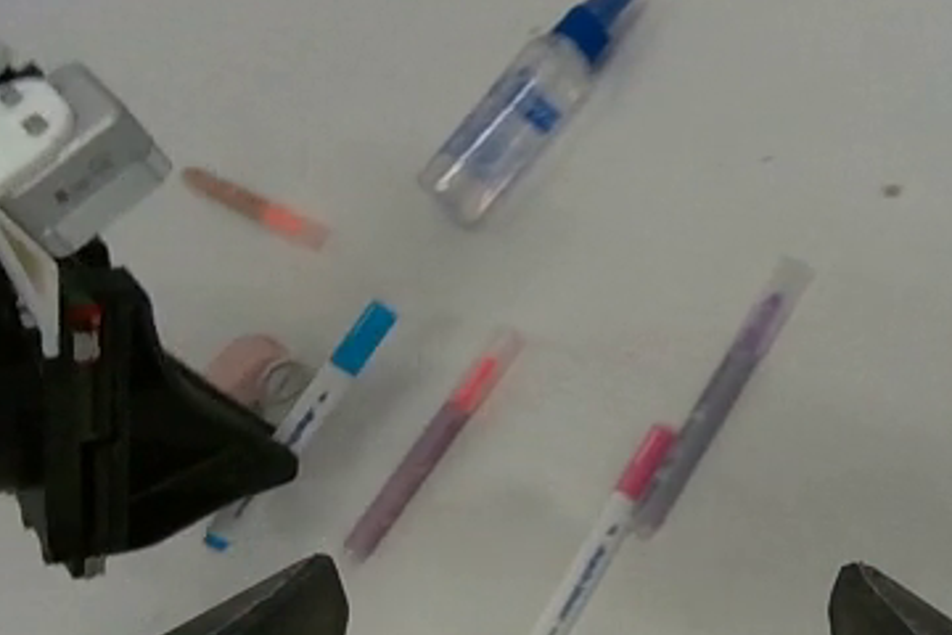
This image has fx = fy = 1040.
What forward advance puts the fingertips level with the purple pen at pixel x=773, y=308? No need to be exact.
0.22 meters

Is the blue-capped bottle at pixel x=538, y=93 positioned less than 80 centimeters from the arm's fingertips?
yes

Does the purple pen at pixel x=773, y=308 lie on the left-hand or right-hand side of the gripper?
right

